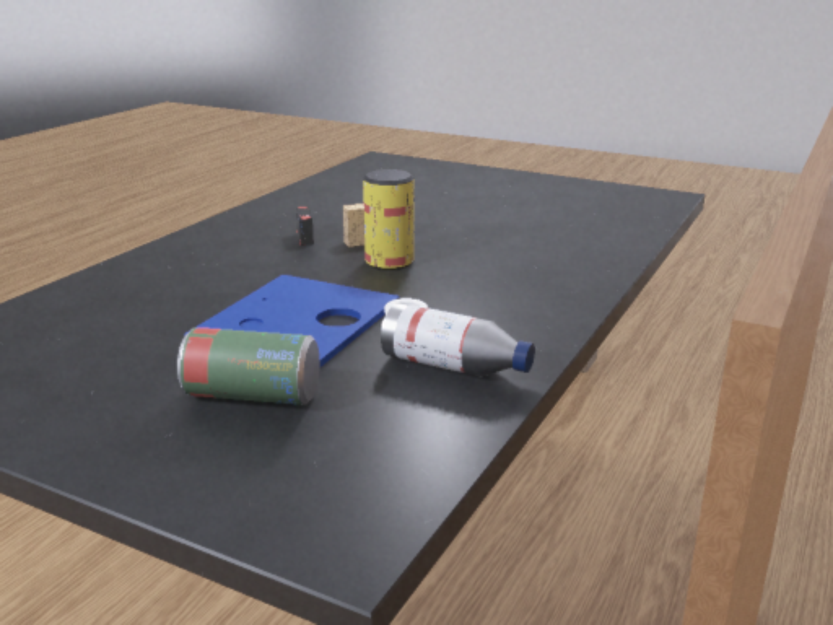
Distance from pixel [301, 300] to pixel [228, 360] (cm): 24.7
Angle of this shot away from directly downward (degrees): 66
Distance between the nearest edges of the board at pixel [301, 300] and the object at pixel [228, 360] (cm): 3.1
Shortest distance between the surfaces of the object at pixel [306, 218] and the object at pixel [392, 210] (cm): 9.9
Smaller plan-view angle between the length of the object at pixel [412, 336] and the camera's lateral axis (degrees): 26
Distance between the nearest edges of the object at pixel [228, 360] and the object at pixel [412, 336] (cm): 7.5
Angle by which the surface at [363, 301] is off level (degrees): 0
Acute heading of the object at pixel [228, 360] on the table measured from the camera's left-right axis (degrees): 9
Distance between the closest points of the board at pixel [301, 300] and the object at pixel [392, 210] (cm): 8.5
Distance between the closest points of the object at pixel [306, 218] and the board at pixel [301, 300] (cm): 13.5
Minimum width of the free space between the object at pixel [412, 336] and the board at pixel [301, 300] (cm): 5.4
